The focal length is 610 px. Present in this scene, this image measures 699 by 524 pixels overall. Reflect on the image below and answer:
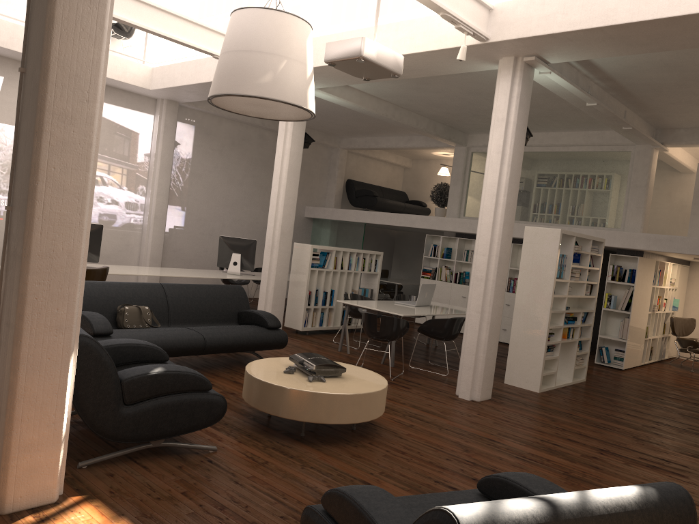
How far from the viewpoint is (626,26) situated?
7.09 meters

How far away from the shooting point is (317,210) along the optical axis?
746 inches

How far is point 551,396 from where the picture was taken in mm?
9739

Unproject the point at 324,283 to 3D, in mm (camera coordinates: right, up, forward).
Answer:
(-541, -467, 13137)

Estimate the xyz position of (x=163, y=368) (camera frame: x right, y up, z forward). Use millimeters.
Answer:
(-1625, -933, 5287)

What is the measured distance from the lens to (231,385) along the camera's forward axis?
8060mm

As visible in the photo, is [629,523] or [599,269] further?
[599,269]

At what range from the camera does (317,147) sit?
19.4 meters

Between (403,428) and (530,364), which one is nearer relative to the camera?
(403,428)

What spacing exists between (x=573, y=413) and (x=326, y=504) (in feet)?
21.3

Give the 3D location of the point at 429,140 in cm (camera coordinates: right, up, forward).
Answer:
(228, 349, 1735)

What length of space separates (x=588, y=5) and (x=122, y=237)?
38.3ft

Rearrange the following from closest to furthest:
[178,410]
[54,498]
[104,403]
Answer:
[54,498]
[104,403]
[178,410]

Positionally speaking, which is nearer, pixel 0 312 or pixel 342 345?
pixel 0 312

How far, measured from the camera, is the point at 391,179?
2236 cm

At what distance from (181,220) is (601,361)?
10942mm

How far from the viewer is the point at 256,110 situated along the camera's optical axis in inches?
312

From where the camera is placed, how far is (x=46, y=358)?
13.7ft

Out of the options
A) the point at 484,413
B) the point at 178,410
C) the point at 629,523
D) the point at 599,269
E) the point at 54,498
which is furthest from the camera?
the point at 599,269

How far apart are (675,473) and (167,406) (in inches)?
216

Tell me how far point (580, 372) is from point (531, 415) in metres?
3.57

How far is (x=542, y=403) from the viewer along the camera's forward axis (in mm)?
9199

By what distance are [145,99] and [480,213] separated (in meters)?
9.77
